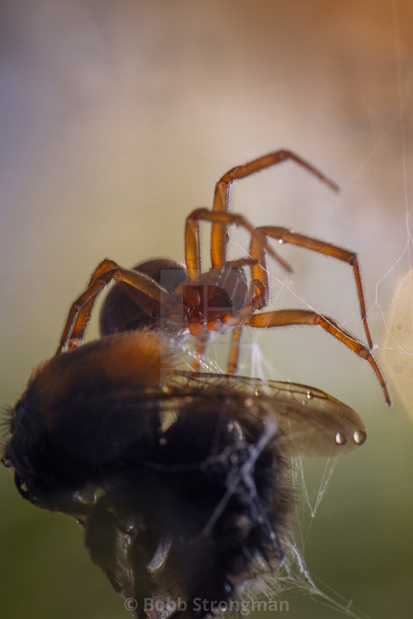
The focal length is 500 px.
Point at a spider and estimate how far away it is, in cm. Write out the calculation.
Location: (215, 286)
Edges: (71, 305), (356, 259)
Apparent size = √((356 - 71)² + (305 - 259)²) = 289 px
True size ≈ 1.4 cm
Distance = focal length · true size / apparent size = 500 · 1.4 / 289 = 2.4 cm
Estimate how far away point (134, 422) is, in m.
0.01
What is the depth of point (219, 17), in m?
0.02
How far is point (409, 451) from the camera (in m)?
0.02
